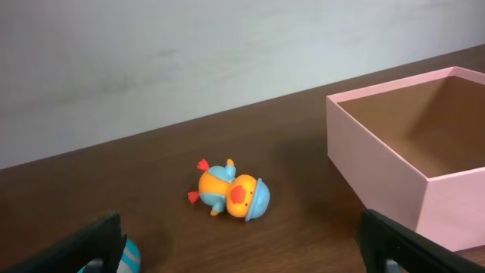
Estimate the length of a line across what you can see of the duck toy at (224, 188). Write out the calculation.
Physical size ≈ 9.6 cm
Endpoints: (199, 180), (268, 203)
Size in the image = √((268 - 199)² + (203 - 180)²) = 73 px
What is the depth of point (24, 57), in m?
0.493
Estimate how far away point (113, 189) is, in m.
0.426
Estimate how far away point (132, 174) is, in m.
0.460
